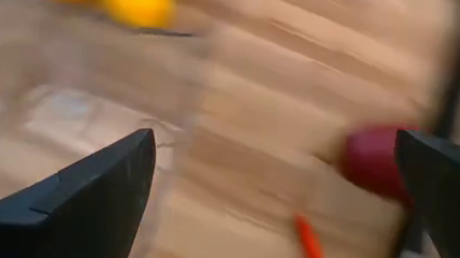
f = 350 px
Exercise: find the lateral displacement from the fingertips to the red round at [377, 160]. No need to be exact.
Right: 97 mm.
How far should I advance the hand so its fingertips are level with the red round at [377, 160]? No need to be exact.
About 158 mm.
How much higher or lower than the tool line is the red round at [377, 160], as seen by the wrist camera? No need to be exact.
Down: 109 mm.
